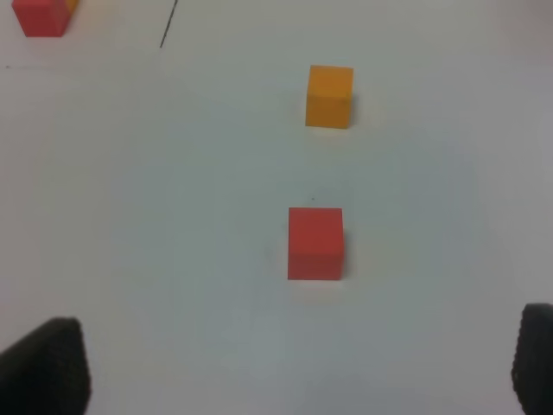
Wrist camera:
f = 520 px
the orange cube at column 328, row 96 depth from viewpoint - 18.7 inches
width (the red cube at column 315, row 243) - 1.5 inches
true width of the orange cube at column 328, row 96 - 1.6 inches
